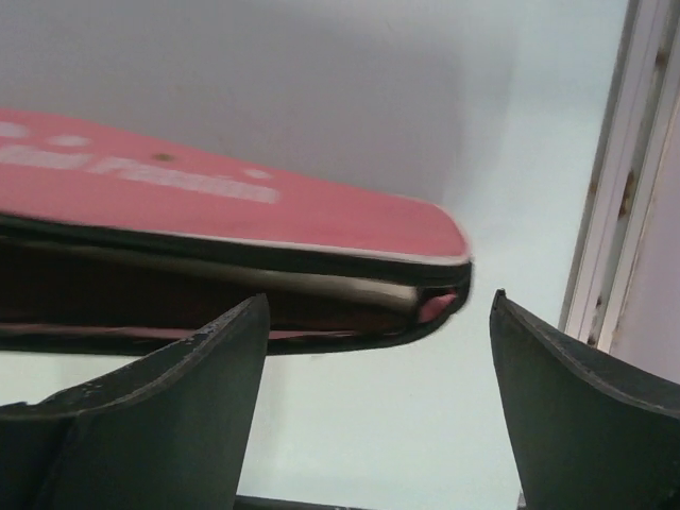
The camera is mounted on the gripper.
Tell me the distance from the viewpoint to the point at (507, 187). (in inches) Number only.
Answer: 9.9
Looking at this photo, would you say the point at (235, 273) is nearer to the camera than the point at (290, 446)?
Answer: Yes
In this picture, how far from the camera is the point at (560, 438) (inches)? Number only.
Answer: 3.4
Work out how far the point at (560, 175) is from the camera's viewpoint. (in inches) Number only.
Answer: 9.7
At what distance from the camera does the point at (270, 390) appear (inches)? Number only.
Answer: 11.8
